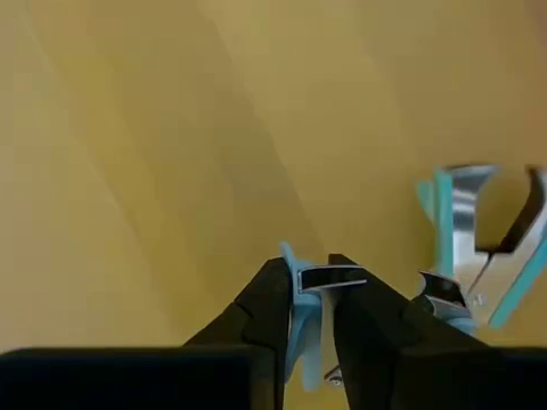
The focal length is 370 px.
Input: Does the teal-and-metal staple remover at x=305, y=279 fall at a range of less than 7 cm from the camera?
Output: no
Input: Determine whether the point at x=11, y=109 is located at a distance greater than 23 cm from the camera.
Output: no
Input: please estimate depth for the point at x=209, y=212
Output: ~14.8 cm
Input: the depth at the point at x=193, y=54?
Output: ~14.5 cm
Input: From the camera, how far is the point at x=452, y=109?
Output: ~13.4 cm
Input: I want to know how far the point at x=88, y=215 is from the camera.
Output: ~15.4 cm
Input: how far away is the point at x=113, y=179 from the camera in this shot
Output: ~15.1 cm
